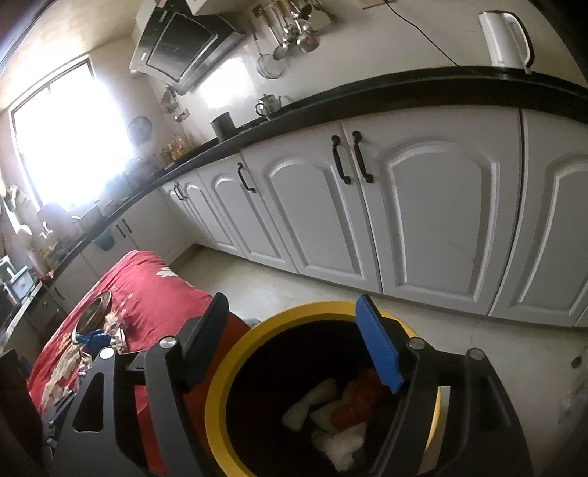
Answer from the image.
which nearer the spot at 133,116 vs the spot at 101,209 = The spot at 101,209.
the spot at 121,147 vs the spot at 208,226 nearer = The spot at 208,226.
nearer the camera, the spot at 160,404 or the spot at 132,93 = The spot at 160,404.
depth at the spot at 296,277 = 111 centimetres.
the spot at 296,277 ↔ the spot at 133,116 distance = 225 centimetres.
